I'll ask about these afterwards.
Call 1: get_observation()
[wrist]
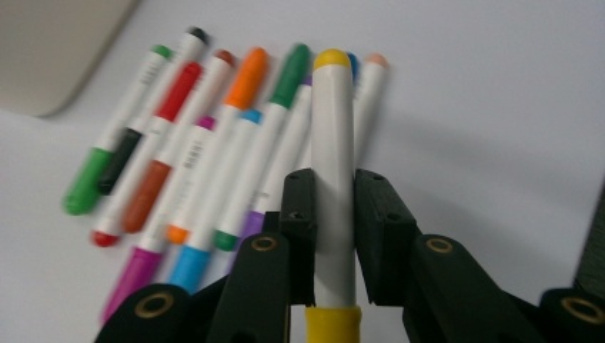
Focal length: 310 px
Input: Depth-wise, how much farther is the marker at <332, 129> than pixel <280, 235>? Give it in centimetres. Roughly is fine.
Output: ~3 cm
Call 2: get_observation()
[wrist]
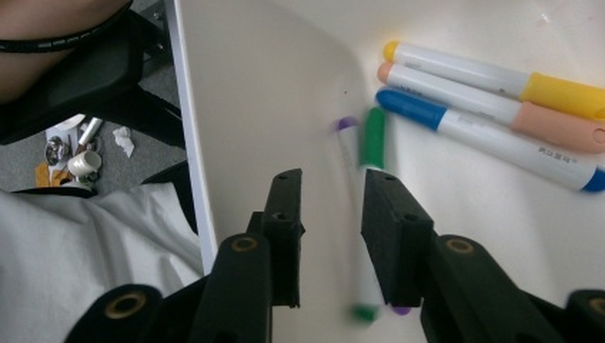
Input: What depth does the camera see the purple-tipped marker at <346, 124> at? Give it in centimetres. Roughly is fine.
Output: ~22 cm
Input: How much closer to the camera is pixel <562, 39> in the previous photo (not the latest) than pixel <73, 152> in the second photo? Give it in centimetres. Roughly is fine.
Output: 117 cm
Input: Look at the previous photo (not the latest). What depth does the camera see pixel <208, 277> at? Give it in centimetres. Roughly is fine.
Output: ~18 cm
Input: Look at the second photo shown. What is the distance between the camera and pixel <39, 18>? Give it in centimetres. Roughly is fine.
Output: ~27 cm
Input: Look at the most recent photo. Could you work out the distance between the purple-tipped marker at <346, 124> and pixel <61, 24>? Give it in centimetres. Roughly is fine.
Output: ~28 cm
